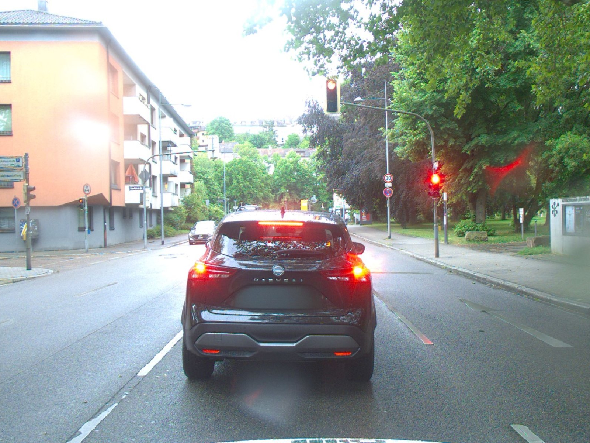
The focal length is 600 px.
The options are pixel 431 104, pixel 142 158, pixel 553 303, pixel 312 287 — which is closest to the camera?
pixel 312 287

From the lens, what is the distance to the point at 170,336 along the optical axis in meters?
7.85

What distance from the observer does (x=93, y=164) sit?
110ft

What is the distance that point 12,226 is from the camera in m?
34.2

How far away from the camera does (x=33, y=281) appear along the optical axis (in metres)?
17.3

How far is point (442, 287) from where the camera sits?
13842mm

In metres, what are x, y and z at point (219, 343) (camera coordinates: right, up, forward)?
(-0.66, -1.00, 5.18)

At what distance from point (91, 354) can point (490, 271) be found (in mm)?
12302

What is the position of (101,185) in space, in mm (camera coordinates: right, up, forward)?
(-10864, 1948, 33630)

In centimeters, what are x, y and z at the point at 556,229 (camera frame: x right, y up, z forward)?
(908, -28, 2050)

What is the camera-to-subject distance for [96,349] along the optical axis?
7207 mm

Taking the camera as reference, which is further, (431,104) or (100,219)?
(100,219)

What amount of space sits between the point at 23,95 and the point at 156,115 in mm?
18572

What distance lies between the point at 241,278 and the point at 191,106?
116ft

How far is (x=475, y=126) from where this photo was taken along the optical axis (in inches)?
1322

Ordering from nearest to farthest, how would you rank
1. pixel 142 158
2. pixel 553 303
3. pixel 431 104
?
pixel 553 303 → pixel 431 104 → pixel 142 158

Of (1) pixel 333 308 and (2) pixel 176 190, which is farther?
(2) pixel 176 190

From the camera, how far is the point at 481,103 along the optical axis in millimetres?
32166

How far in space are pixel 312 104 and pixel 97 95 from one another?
32.8m

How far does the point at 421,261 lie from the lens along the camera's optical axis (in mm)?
21800

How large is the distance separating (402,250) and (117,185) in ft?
63.9

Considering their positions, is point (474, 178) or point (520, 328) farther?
point (474, 178)

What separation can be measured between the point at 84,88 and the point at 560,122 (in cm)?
2564
